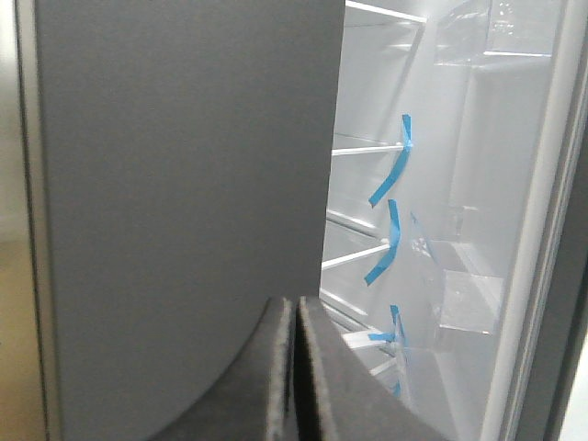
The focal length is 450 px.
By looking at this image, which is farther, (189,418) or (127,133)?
(127,133)

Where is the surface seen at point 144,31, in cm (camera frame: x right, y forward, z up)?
(-11.8, 35.9, 13.4)

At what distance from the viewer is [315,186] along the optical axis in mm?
504

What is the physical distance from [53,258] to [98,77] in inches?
5.64

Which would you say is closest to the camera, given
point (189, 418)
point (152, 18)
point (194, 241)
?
point (189, 418)

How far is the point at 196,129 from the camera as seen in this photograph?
1.340 ft

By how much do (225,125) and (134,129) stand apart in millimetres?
85

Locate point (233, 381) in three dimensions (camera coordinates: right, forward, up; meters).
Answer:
(-0.010, 0.075, -0.029)

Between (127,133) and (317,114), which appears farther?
(317,114)

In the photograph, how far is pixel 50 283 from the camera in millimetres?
357

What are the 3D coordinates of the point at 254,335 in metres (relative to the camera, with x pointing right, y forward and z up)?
(-0.008, 0.092, -0.027)

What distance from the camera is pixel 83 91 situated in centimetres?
33.9

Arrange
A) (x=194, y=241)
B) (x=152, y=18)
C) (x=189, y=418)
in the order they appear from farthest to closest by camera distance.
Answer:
(x=194, y=241) > (x=152, y=18) > (x=189, y=418)

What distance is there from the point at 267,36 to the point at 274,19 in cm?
1.6

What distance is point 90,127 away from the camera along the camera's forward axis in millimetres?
350

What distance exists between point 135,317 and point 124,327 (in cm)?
1.2

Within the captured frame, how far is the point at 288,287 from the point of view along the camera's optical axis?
520 mm

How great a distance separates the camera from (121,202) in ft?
1.262

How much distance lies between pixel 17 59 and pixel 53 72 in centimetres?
2.2

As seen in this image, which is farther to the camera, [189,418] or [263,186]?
[263,186]

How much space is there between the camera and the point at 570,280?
50.9 cm

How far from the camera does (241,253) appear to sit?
47.3 centimetres

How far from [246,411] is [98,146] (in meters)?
0.336
